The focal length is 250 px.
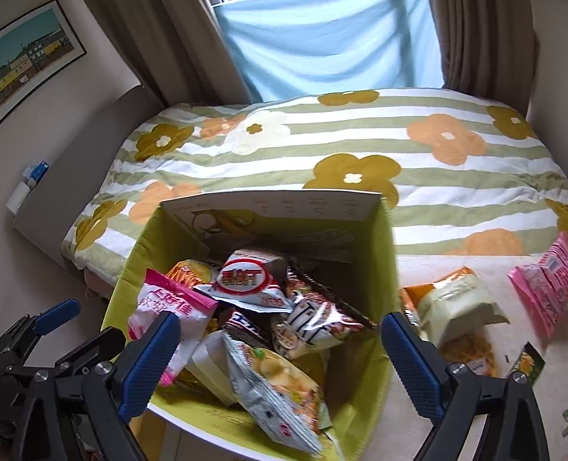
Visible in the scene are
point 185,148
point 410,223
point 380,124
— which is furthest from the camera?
point 185,148

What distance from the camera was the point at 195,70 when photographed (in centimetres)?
116.0

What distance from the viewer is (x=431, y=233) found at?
1.558ft

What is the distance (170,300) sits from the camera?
239 millimetres

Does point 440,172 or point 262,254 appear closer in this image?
point 262,254

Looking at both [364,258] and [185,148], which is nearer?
[364,258]

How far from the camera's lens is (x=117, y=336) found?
0.126 meters

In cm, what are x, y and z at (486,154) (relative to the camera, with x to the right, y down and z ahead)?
(60.6, -23.8, 54.9)

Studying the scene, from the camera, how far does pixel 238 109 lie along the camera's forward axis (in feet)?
3.740

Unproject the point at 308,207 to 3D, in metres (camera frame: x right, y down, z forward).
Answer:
(0.026, -0.025, 0.270)

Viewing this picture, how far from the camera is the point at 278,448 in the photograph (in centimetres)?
14.1

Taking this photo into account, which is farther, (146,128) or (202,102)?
(202,102)

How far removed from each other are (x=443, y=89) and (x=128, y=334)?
123.1 cm

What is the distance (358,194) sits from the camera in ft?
0.759

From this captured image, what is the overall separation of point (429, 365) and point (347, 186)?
58.1 cm

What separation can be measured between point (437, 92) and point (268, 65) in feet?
2.718

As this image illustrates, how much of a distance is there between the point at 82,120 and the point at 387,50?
1484 mm

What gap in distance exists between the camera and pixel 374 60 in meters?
0.978

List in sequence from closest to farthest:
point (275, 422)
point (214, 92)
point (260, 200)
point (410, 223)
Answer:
1. point (275, 422)
2. point (260, 200)
3. point (410, 223)
4. point (214, 92)

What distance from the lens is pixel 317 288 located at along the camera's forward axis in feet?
0.800

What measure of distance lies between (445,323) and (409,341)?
0.151 meters

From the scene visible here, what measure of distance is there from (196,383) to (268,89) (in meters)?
1.362

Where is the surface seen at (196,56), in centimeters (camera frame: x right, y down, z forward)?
(-44.8, -92.2, 103.7)
